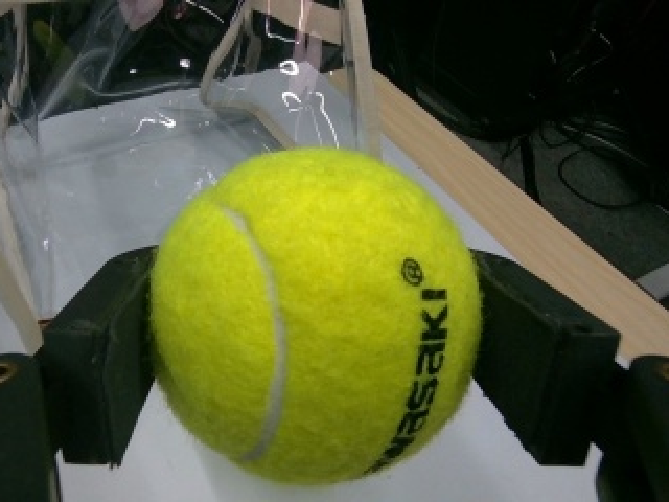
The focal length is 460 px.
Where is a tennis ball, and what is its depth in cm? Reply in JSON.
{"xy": [314, 287], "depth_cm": 6.8}
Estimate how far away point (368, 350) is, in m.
0.07
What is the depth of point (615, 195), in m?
1.42
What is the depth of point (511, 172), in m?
1.46
